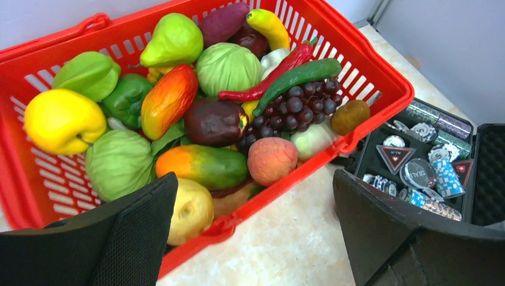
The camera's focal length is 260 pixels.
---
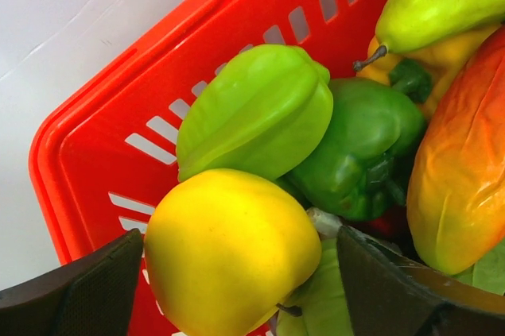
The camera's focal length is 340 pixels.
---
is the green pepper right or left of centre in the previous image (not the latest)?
Left.
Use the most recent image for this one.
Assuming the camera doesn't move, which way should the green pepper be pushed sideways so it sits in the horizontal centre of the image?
Left.
